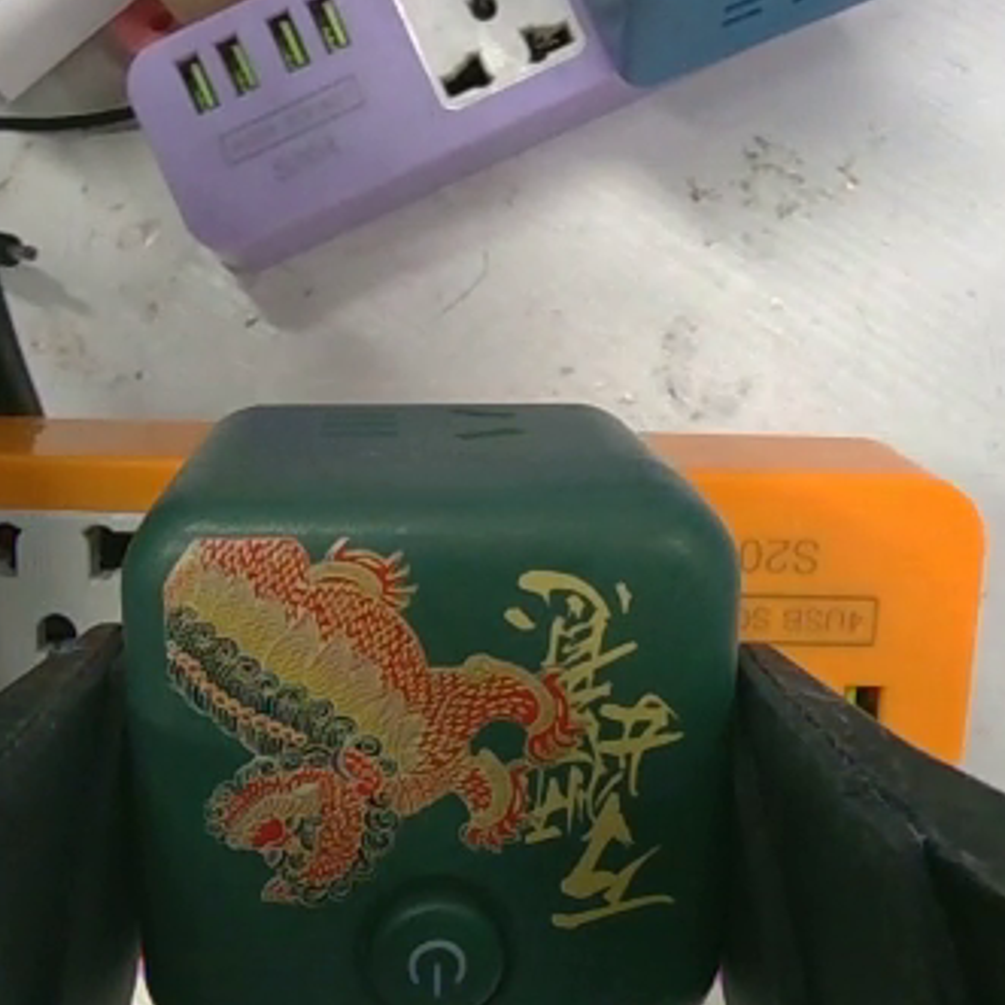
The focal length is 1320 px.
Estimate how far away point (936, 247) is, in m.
0.294
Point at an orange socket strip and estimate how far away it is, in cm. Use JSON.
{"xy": [857, 532], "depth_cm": 17.8}
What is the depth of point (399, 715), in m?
0.115
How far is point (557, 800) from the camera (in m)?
0.117
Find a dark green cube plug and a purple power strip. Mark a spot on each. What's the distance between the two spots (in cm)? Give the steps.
Dark green cube plug: at (426, 602), depth ≈ 11.4 cm
Purple power strip: at (338, 95), depth ≈ 28.4 cm
Gap across the image ≈ 9.9 cm
Depth gap = 28.4 - 11.4 = 17.0 cm
Total distance = √(gap across the image² + depth gap²) = √(9.9² + 17.0²) = 19.7 cm
